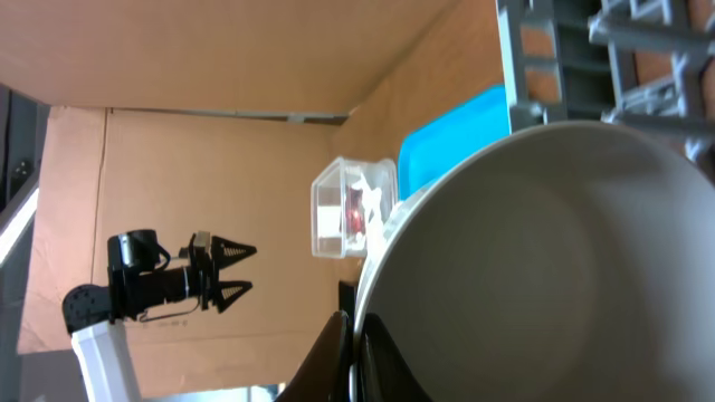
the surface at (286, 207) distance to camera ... 120.1 cm
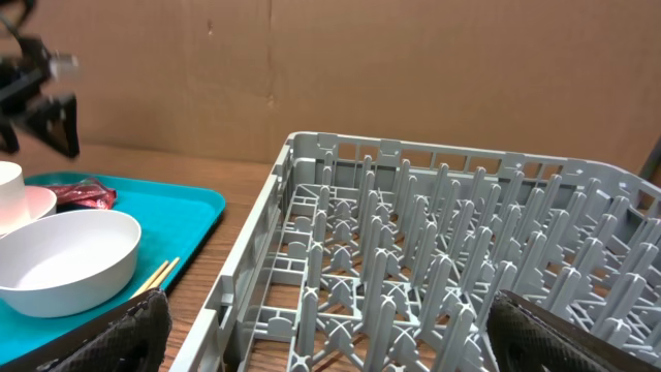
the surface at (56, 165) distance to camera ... 55.7 cm
